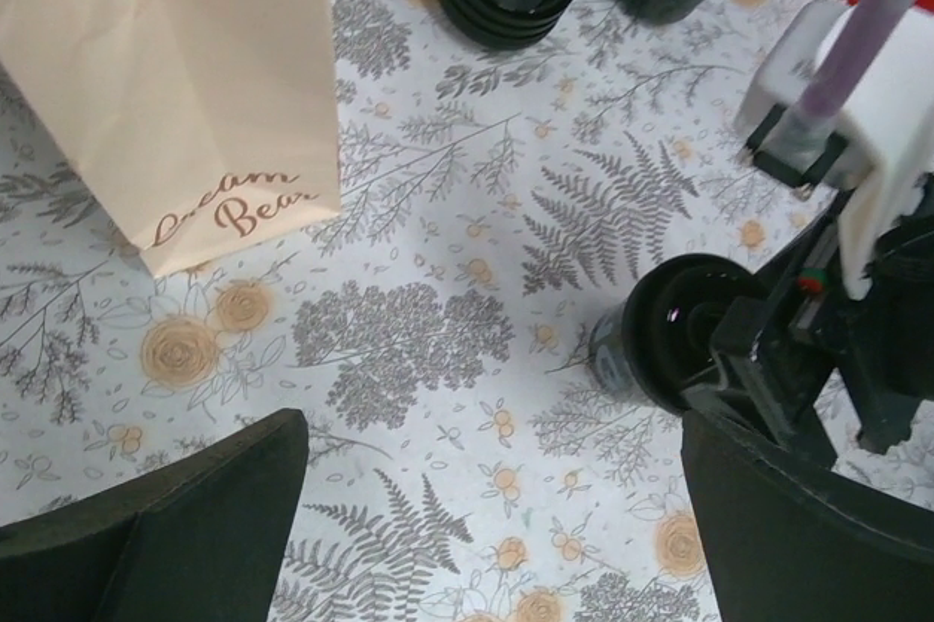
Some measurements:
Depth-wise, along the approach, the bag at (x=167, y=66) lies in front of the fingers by 0.137 m.
